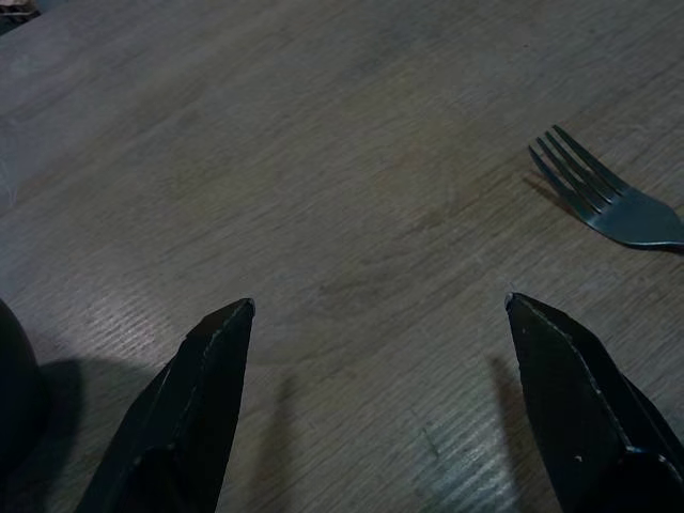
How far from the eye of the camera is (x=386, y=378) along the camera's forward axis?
5.49 inches

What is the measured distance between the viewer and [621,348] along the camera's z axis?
5.04 inches

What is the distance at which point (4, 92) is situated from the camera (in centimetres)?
30.3

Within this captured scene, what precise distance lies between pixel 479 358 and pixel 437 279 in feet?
0.102

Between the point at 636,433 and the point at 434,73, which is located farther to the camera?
the point at 434,73

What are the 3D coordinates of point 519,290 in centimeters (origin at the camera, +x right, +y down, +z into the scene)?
(5.8, 1.1, 14.6)

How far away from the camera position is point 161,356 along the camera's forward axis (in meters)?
0.163

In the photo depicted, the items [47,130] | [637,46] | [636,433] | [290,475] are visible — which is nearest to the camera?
[636,433]

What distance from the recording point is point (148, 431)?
0.064 m

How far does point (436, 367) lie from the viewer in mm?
138

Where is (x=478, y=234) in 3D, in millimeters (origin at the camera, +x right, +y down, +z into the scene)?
(48, -8, 160)

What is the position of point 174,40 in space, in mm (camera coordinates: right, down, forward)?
(-117, -148, 295)

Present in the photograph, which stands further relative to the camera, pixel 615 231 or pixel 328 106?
pixel 328 106

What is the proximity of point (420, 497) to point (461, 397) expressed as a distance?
0.100ft

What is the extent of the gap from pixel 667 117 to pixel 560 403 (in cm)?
14.8

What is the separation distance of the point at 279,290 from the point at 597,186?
0.406 feet

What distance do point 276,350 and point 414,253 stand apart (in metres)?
0.061

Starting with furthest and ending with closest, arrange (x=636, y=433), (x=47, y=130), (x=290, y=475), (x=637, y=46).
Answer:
1. (x=47, y=130)
2. (x=637, y=46)
3. (x=290, y=475)
4. (x=636, y=433)

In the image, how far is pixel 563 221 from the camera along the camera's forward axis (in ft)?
0.510

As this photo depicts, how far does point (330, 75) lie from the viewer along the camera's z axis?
0.754 ft

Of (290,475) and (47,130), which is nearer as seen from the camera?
(290,475)

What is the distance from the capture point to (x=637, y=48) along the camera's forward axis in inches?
7.54

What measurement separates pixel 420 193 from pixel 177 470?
0.450 feet
